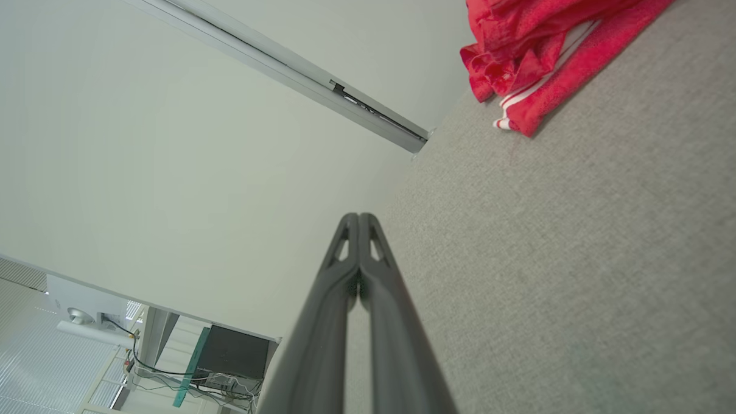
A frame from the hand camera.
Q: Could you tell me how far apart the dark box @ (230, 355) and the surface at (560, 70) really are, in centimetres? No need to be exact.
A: 256 centimetres
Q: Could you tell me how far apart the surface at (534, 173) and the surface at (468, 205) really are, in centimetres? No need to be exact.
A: 6 centimetres
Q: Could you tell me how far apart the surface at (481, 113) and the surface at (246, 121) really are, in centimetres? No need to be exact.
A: 56 centimetres
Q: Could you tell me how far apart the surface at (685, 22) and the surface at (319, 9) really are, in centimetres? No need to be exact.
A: 56 centimetres
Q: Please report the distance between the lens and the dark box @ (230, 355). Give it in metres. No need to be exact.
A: 2.16 metres
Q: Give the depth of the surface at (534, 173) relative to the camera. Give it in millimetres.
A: 214 millimetres
